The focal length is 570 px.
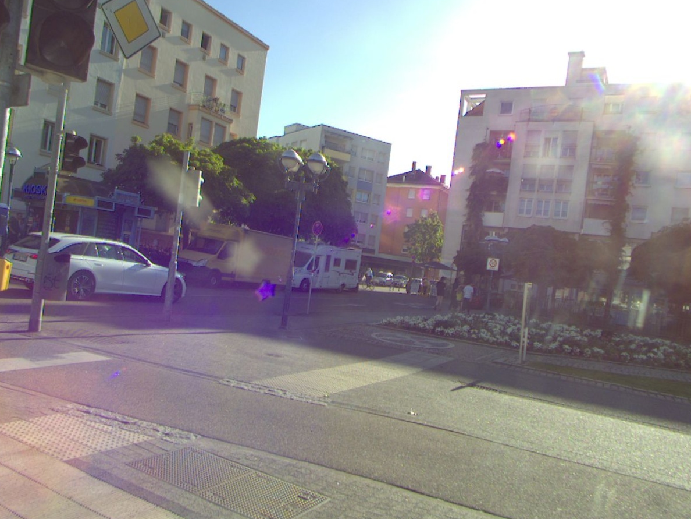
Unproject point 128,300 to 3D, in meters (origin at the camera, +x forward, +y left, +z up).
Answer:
(15.32, 5.92, -1.07)

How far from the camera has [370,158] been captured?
257ft

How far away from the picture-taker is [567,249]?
3668 centimetres

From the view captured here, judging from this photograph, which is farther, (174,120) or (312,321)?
(174,120)

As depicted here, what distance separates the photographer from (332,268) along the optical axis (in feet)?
107

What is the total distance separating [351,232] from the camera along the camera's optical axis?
36.0 m

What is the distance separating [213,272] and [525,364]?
15837mm

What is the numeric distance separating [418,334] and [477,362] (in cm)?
348

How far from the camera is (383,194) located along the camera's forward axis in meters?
79.6

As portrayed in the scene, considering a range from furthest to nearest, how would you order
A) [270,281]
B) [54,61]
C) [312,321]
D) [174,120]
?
[174,120]
[270,281]
[312,321]
[54,61]

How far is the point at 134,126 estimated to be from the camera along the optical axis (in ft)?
117

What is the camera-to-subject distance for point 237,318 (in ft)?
47.6

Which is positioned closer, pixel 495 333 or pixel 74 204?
pixel 495 333

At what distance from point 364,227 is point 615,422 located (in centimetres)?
7075

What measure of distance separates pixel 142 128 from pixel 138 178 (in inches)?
454

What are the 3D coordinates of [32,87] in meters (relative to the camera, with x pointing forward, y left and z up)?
(3.51, 1.98, 1.04)

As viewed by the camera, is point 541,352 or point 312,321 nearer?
point 541,352

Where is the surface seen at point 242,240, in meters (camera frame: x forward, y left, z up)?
(25.49, 4.62, 0.81)

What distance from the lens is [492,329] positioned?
704 inches

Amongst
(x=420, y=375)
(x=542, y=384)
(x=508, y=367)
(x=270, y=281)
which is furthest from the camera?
(x=270, y=281)

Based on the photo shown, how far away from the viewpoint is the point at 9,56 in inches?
137

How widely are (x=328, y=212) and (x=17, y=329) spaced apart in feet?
88.2

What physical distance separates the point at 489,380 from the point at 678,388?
406 cm
